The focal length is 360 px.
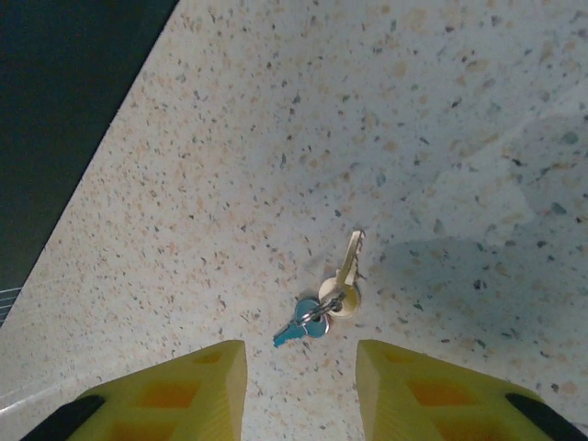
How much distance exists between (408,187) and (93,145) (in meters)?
0.177

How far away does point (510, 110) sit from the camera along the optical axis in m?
0.086

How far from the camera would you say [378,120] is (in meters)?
0.105

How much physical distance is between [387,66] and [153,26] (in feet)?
0.358

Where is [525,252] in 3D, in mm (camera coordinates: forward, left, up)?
(88, -57, -7)

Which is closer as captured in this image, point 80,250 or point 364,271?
point 364,271

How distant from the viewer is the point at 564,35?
0.258 feet

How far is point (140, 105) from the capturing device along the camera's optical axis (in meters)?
0.173

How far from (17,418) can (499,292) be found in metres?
0.456

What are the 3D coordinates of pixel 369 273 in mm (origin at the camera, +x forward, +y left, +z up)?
(113, -23, -15)

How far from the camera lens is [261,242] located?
138mm

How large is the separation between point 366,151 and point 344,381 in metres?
0.078

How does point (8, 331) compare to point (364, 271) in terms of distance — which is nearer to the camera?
point (364, 271)

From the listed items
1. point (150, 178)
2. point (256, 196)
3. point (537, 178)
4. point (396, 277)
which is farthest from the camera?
point (150, 178)

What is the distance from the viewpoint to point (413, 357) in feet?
0.256

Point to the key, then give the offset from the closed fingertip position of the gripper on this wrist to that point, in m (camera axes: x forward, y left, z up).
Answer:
(326, 298), offset (0.029, -0.009, 0.010)

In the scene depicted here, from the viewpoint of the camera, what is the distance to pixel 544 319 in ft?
0.286

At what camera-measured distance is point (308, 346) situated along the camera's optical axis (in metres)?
0.131
